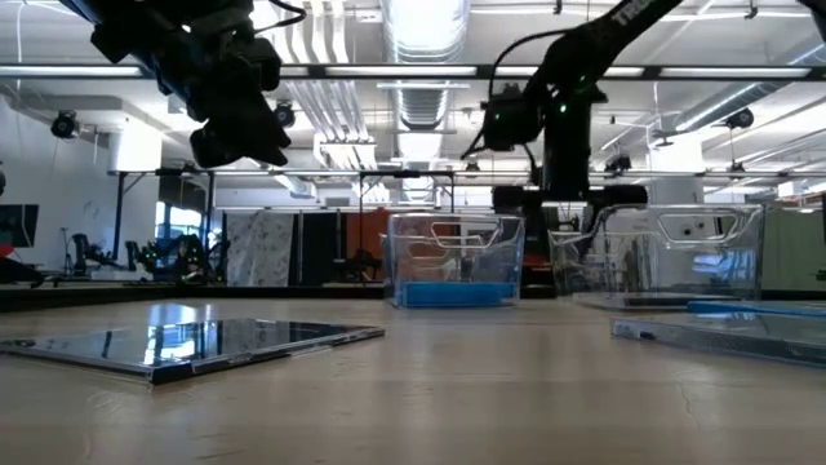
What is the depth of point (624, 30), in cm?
49.6
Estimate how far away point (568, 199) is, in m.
0.546
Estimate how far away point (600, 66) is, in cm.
52.9
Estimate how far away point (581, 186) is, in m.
0.518
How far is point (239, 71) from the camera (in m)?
0.385
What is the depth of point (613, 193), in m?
0.534
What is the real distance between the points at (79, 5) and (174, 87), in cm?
13.3
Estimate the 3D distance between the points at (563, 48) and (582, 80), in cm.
5.1
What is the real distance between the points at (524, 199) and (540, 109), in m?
0.126
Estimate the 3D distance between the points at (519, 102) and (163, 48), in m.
0.404
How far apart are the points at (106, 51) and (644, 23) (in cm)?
59.3
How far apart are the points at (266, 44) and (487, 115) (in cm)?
28.3
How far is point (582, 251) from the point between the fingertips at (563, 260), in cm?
2.8
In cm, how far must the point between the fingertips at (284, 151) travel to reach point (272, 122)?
3.0
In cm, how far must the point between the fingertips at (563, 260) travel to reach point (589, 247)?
3.7
